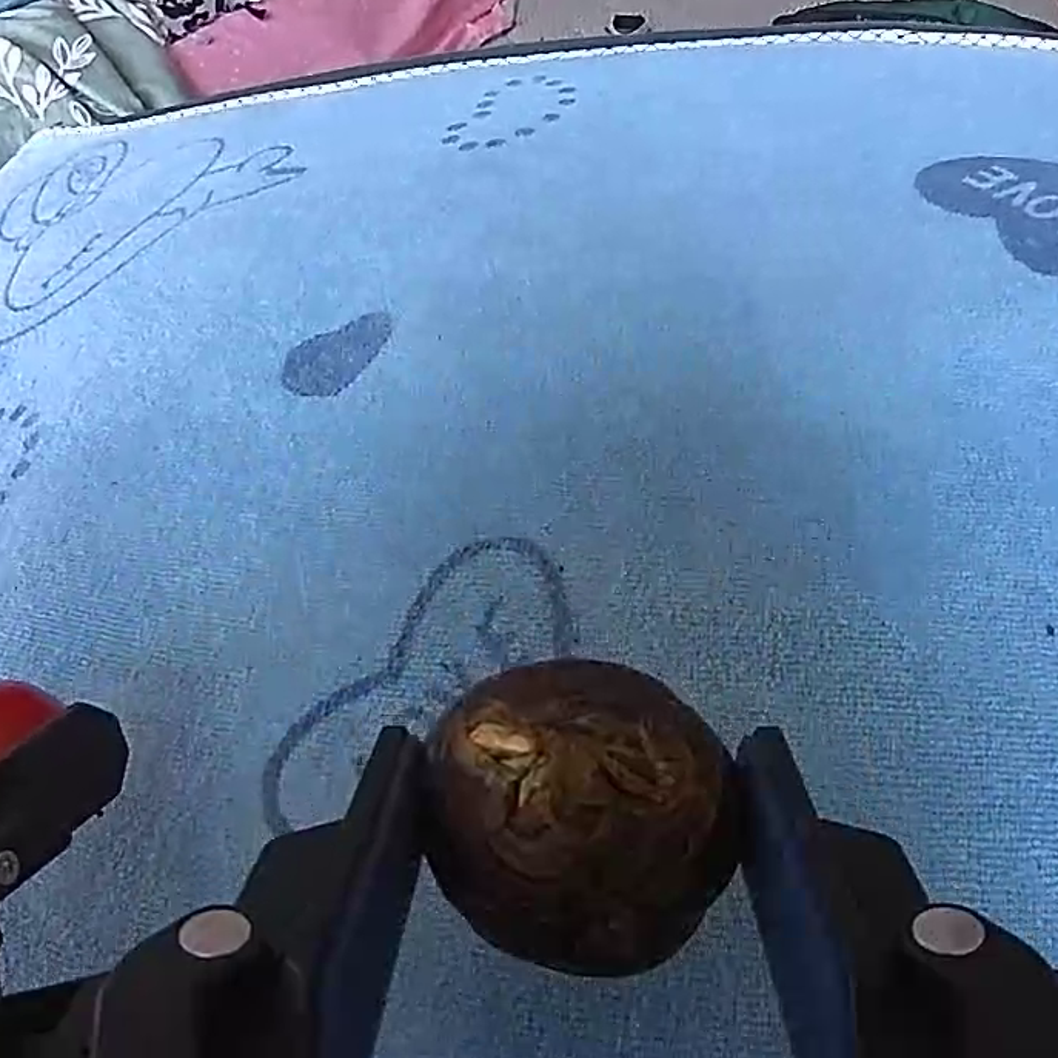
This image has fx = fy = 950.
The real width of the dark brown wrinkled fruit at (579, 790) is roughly 3.5 centimetres.
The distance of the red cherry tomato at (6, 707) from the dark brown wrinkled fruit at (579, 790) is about 11.2 centimetres.
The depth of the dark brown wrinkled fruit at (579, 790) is 10.2 centimetres.
